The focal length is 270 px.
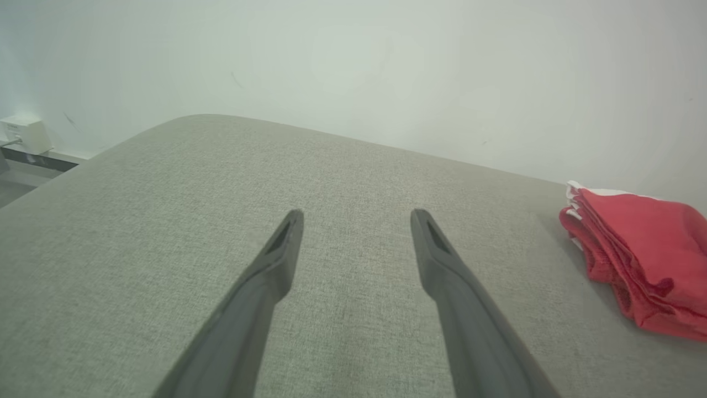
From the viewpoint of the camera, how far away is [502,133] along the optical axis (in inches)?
23.75

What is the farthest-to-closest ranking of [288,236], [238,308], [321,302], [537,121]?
[537,121]
[321,302]
[288,236]
[238,308]

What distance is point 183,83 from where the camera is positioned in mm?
599

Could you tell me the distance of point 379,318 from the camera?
19.0 cm

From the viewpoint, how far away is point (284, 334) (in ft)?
0.568

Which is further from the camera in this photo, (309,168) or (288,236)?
(309,168)

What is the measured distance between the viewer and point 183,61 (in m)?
0.573

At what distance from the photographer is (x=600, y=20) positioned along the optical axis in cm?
46.9

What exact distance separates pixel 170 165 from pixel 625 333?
47.1 centimetres

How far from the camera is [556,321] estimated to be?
21.0cm

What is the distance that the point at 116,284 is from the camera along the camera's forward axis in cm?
18.0

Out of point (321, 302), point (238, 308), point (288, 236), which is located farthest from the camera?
point (321, 302)

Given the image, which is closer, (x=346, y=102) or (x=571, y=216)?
(x=571, y=216)

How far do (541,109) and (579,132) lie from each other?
111mm

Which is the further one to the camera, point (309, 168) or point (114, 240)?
point (309, 168)

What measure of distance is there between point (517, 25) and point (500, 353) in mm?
643

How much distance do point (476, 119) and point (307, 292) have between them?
1.860ft

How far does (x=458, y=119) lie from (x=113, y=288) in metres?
0.634

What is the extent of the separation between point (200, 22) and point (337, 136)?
1.316 ft

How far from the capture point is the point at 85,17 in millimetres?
531

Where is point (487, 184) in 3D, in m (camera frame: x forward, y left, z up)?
(0.379, -0.190, 0.038)

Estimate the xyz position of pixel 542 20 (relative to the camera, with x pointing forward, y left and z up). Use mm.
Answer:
(482, -353, 359)

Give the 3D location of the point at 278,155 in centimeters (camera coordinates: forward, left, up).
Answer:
(34.7, 9.9, 7.3)
